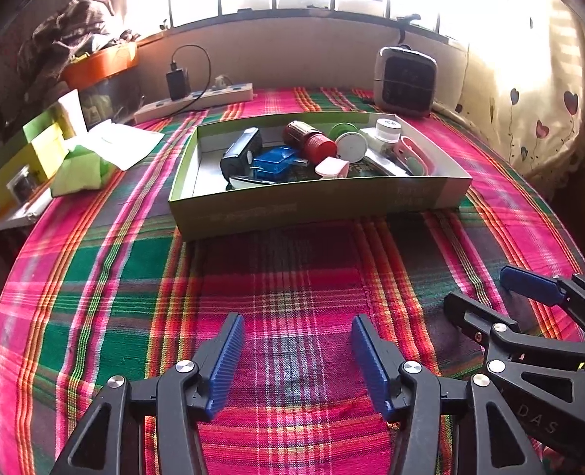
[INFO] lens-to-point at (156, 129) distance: 35.9 cm
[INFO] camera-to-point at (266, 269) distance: 14.9 cm
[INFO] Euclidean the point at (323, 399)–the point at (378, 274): 8.2 cm
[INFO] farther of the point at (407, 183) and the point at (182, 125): The point at (182, 125)
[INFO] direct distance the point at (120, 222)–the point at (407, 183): 24.3 cm
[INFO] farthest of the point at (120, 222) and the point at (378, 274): The point at (120, 222)
